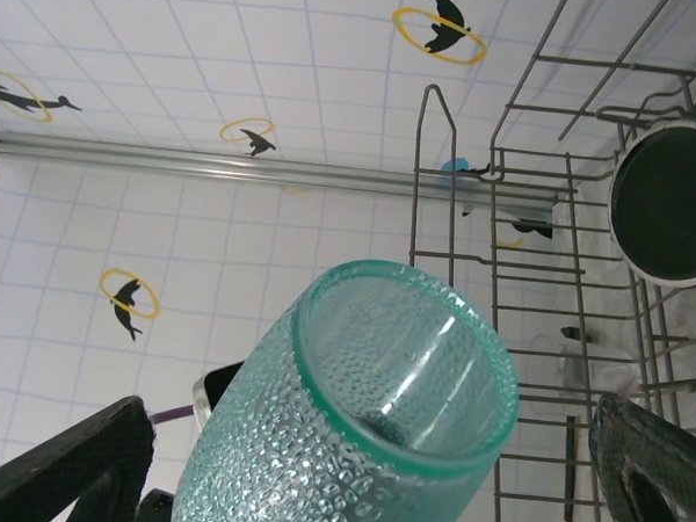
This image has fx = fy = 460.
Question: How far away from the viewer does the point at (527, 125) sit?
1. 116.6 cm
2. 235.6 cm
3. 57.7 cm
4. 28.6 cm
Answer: 3

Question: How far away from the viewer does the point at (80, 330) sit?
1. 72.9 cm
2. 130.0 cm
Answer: 1

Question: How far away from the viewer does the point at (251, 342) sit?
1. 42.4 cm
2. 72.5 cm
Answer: 2

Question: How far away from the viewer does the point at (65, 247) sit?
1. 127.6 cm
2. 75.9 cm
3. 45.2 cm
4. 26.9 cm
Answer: 2

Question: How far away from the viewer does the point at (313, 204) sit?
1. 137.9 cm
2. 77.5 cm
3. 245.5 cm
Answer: 2

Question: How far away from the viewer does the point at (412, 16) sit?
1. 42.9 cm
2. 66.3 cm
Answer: 1

